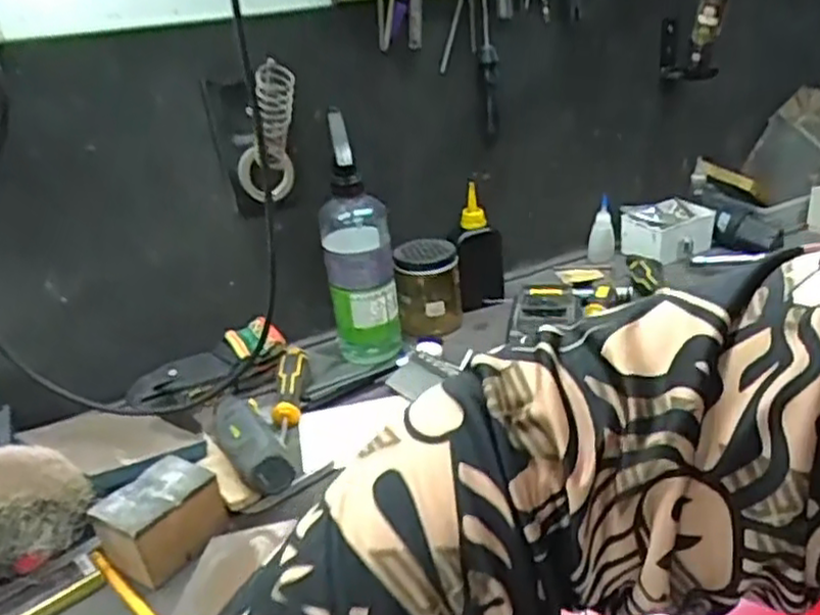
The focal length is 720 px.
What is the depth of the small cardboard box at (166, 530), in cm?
52.9
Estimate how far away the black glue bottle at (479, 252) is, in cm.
82.0
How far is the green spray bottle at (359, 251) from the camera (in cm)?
72.0
